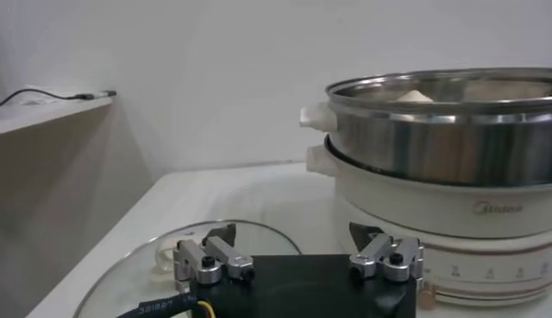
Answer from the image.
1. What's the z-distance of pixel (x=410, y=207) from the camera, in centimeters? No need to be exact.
approximately 28 cm
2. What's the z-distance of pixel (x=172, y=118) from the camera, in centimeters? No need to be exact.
approximately 70 cm
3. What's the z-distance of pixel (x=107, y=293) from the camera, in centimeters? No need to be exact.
approximately 37 cm
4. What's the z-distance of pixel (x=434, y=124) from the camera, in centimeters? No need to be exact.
approximately 24 cm
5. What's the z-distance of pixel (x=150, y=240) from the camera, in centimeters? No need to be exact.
approximately 47 cm
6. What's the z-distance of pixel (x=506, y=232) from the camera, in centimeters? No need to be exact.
approximately 26 cm
